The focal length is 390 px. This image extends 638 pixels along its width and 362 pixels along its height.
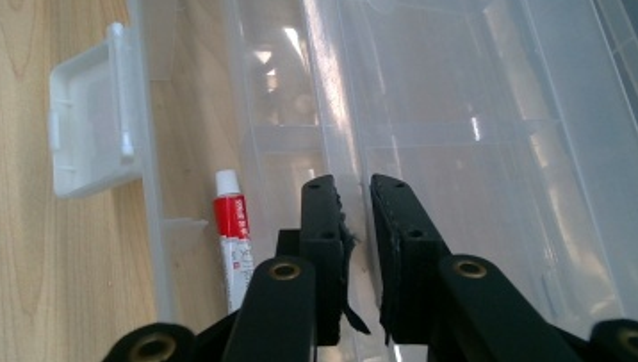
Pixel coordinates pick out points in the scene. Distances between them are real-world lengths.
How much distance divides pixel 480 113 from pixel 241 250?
16.5 cm

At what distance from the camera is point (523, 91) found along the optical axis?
0.790 ft

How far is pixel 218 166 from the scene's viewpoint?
268 mm

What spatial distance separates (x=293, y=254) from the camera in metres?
0.09

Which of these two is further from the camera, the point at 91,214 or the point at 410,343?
the point at 91,214

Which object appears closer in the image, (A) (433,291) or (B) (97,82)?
(A) (433,291)

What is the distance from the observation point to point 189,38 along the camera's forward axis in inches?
11.35

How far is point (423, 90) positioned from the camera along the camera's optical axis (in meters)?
0.22

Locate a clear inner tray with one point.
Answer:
(480, 145)

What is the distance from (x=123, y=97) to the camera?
6.35 inches

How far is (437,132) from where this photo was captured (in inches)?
8.51

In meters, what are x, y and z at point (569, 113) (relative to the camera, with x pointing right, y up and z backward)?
(0.158, 0.043, -0.242)

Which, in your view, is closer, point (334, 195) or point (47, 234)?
point (334, 195)

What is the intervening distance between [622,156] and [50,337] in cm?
34.7

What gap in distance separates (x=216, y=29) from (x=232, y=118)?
0.08m

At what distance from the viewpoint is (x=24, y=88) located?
237 millimetres

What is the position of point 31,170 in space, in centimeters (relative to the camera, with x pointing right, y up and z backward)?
(-16.8, 0.6, -22.5)

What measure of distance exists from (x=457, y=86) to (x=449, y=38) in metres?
0.03
